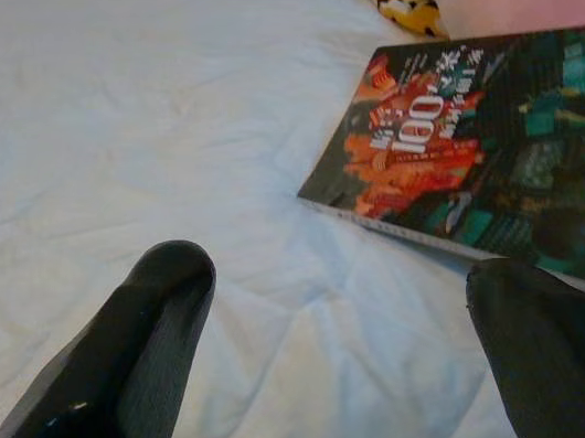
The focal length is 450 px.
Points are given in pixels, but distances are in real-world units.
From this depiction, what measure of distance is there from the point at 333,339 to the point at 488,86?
185mm

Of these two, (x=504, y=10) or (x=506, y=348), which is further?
(x=504, y=10)

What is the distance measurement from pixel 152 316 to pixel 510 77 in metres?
0.277

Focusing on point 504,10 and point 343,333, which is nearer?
point 343,333

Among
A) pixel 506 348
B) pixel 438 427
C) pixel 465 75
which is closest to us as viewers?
pixel 506 348

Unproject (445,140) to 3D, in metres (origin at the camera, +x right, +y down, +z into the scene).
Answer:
(0.098, -0.050, 0.286)

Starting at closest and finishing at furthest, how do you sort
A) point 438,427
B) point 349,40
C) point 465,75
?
point 438,427 < point 465,75 < point 349,40

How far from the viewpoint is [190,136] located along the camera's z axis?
379 mm

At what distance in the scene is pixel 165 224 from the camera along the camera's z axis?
0.305 meters

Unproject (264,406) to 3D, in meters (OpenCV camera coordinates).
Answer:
(-0.014, 0.098, 0.231)

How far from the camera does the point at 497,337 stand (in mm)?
88

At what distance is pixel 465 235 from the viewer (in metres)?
0.251

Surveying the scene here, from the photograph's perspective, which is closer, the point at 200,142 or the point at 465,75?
the point at 465,75

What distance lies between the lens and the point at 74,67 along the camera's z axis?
18.92 inches

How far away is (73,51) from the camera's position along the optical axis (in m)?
0.510

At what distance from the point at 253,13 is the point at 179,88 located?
0.189 m

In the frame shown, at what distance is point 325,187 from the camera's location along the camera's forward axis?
1.056 ft

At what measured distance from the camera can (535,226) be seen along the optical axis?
230mm

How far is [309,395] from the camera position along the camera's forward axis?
23.5cm

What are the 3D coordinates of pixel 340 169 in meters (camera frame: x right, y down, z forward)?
(0.035, -0.036, 0.327)

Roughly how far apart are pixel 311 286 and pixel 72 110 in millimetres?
295

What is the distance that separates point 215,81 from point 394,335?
0.308 metres

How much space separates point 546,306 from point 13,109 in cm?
47.6
